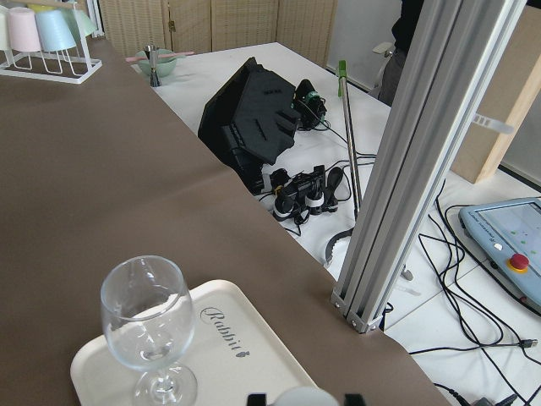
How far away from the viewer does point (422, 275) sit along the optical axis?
73.3 cm

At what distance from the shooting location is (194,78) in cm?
131.2

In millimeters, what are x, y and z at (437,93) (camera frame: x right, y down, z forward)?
(134, -88, 317)

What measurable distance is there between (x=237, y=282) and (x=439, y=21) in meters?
0.409

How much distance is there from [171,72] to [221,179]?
71.8cm

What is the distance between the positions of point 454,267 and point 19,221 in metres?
0.774

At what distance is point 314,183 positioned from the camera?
0.744 m

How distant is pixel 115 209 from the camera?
0.660 meters

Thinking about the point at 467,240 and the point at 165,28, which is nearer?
the point at 467,240

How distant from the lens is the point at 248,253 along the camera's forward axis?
606 mm

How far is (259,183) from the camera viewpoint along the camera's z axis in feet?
2.841

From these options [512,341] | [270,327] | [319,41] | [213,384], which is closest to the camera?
[213,384]

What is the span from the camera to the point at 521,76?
0.806 metres

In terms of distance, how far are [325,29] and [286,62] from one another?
111.1 cm

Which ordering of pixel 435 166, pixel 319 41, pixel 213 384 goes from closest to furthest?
pixel 435 166
pixel 213 384
pixel 319 41

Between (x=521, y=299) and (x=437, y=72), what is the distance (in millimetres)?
583

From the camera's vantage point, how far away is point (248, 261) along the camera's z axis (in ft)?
1.951

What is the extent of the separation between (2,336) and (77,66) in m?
0.808

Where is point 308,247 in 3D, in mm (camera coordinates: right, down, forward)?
(71, 89, 761)

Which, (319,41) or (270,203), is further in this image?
(319,41)

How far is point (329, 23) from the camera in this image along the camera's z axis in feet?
7.841

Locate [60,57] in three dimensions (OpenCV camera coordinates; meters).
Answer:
(-0.581, -0.396, 1.073)

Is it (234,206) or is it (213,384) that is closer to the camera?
(213,384)
